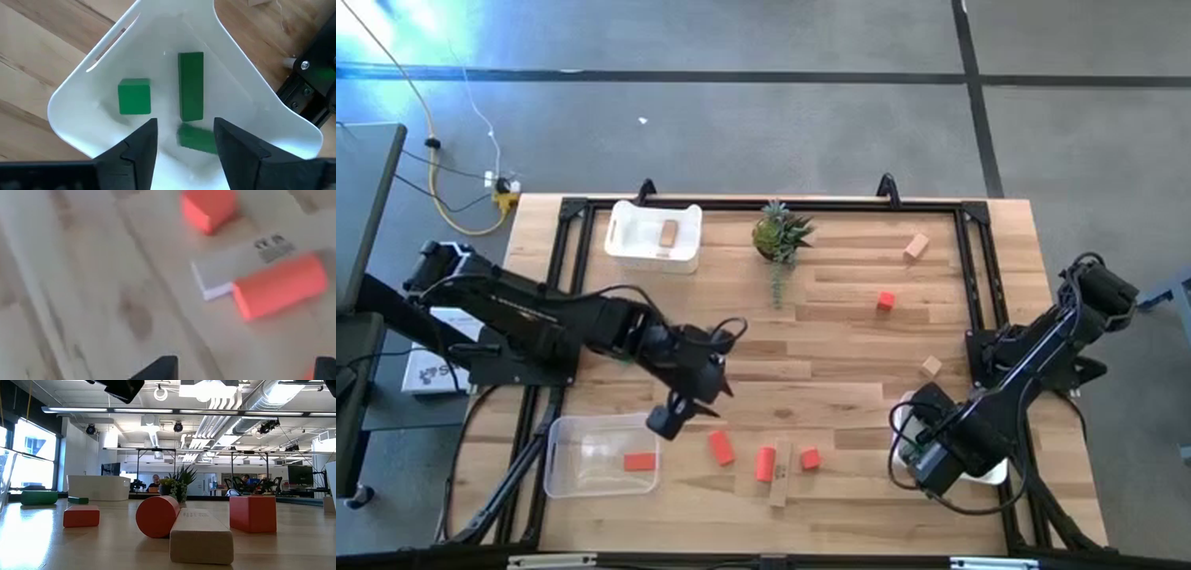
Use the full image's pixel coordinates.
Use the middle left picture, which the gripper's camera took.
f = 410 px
(1) What gripper opening do I need for the red cylinder at [279, 285]?
Solution: 1.2 inches
(2) What's the span of the red cylinder at [279, 285] along its longest direction?
Solution: 2.5 inches
(3) Work out how far the tan bar at [270, 249] is from the camera's viewpoint.
Solution: 11.9 inches
(4) What is the depth value of the red cube at [209, 200]?
Solution: 11.8 inches
(5) how far is the red cylinder at [279, 285] from the red cube at [209, 200] in real life
Solution: 3.2 inches
